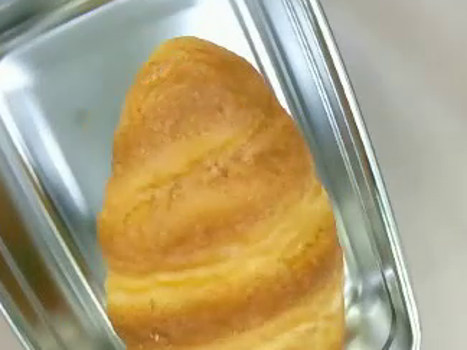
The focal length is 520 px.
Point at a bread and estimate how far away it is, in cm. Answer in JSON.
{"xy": [218, 274], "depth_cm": 9.9}
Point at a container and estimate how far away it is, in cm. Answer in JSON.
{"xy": [7, 98], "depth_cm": 19.2}
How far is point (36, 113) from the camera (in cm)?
19.5
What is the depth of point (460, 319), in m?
0.24
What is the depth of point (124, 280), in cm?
10.5
